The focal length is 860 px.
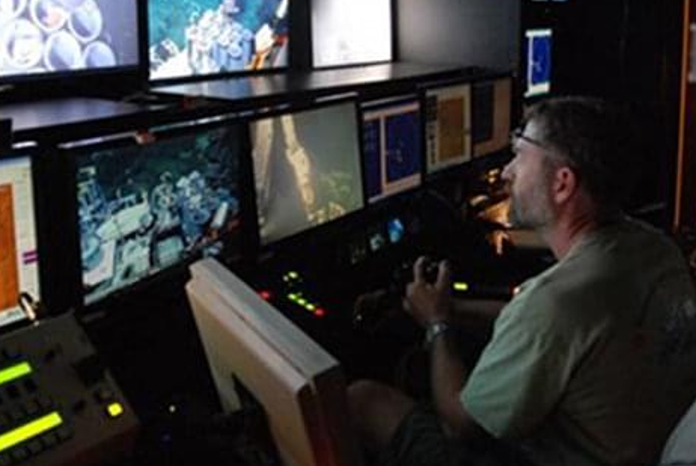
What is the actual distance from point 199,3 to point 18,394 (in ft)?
5.56

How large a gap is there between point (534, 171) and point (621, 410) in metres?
0.60

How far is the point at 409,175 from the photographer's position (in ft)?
10.5

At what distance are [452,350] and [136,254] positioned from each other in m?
0.85

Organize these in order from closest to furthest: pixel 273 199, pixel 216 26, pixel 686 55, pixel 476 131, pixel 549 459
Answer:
1. pixel 549 459
2. pixel 273 199
3. pixel 216 26
4. pixel 476 131
5. pixel 686 55

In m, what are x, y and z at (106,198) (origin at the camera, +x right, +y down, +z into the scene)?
(-0.55, -0.08, 1.91)

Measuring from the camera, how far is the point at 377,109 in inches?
116

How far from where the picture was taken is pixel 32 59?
2.24 meters

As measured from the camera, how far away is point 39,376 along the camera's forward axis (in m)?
1.59

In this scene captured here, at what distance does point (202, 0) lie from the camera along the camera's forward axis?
286 centimetres

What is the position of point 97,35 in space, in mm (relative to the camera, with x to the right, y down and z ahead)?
(-721, -566, 2388)

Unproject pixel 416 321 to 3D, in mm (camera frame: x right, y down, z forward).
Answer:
(205, 267, 2649)

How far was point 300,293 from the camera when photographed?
98.6 inches

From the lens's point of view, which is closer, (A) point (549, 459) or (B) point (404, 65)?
(A) point (549, 459)

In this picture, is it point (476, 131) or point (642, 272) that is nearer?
point (642, 272)

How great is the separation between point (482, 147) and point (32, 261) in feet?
7.80

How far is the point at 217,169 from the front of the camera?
2259 mm

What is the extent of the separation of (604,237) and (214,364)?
1.07 meters

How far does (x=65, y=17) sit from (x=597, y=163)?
1444 millimetres

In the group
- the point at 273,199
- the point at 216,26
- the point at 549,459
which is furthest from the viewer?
the point at 216,26

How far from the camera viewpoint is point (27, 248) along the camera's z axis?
173cm

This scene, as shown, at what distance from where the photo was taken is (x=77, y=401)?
1593 mm

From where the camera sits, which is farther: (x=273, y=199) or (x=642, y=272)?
(x=273, y=199)
